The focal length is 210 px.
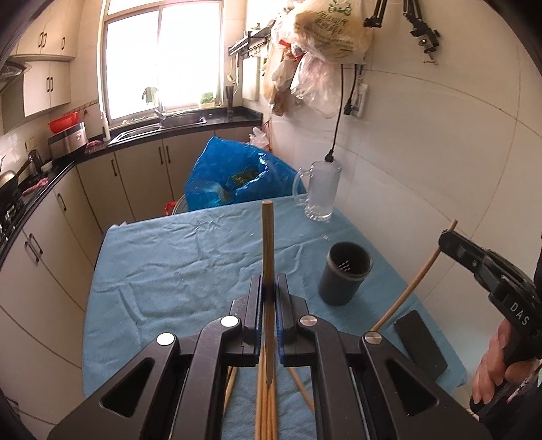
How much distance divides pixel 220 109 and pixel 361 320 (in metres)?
1.89

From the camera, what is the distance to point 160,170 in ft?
4.22

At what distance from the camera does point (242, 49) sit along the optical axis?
3.825ft

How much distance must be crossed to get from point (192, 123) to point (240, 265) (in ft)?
4.28

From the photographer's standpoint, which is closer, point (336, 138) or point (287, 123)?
point (336, 138)

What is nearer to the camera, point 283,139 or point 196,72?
point 283,139

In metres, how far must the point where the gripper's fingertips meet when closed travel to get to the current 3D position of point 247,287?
0.28

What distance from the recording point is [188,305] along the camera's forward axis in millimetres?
346

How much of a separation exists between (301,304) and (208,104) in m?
2.00

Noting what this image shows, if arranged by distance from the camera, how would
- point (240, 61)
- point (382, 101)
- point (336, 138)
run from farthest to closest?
point (240, 61)
point (336, 138)
point (382, 101)

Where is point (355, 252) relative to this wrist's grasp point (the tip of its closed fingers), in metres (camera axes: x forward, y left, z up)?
(0.225, -0.159, -0.012)

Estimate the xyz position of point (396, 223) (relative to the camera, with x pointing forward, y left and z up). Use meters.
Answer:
(0.531, -0.374, 0.010)

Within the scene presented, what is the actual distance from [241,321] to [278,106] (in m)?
1.10

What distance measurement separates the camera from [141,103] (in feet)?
4.59

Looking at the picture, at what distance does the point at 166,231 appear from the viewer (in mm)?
499

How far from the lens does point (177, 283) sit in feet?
1.25

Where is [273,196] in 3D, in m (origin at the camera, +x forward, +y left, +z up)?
(0.717, -0.016, 0.105)

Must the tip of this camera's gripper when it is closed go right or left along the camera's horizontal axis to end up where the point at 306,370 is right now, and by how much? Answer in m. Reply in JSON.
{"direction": "right", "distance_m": 0.058}

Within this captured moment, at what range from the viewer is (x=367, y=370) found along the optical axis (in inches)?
2.03

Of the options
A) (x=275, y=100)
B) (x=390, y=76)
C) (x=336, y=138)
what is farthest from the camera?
(x=275, y=100)

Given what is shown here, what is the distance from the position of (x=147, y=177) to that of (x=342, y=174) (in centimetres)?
127.4

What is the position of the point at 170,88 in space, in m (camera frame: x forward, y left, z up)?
(1.418, 0.885, 1.251)

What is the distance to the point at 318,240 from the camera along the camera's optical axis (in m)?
0.51

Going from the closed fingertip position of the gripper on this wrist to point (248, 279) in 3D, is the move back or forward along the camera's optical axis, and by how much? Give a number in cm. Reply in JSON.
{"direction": "forward", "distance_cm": 27.5}

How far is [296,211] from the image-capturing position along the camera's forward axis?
603mm

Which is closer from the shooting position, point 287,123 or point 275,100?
point 275,100

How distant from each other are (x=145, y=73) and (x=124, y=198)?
116.1cm
